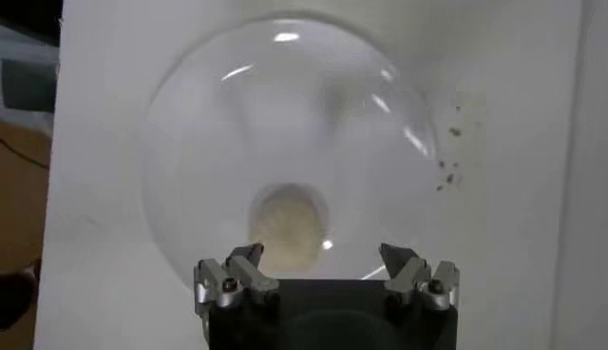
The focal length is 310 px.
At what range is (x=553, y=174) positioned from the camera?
1.232 feet

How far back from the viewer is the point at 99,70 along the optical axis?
0.326m

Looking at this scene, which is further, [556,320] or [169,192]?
[556,320]

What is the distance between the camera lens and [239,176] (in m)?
0.338

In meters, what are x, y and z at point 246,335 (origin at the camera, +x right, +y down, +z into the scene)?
(-0.025, 0.064, 0.126)

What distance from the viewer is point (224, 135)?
334 millimetres

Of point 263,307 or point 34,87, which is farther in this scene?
point 34,87

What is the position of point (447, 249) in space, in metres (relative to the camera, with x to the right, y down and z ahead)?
(0.166, 0.087, 0.367)

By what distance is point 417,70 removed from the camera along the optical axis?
357 mm

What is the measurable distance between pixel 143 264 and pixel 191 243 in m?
0.058

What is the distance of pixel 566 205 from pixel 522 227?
2.36 inches

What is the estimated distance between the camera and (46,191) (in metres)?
0.934

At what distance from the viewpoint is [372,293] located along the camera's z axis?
0.155 m

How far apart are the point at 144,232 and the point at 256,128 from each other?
0.537 feet

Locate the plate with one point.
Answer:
[284,124]

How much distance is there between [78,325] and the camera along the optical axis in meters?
0.329

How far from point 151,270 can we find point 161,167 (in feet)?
0.370

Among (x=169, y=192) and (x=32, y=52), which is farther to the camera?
(x=32, y=52)
